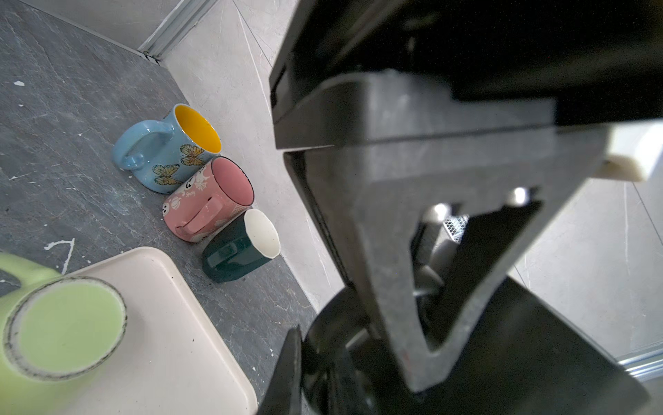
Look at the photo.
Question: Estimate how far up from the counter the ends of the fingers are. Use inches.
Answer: 9.8 in

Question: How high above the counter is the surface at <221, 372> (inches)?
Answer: 0.0 in

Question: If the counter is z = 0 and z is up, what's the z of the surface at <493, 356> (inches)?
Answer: 12.0 in

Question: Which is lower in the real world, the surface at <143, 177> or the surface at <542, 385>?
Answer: the surface at <143, 177>

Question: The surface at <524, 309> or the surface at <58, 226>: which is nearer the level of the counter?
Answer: the surface at <58, 226>

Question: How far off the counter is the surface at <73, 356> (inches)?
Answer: 4.1 in

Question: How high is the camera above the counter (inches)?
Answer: 11.8 in

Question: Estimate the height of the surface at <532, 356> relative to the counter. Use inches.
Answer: 12.4 in

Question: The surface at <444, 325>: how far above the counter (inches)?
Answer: 11.7 in

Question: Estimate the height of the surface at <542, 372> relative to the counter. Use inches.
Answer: 12.4 in

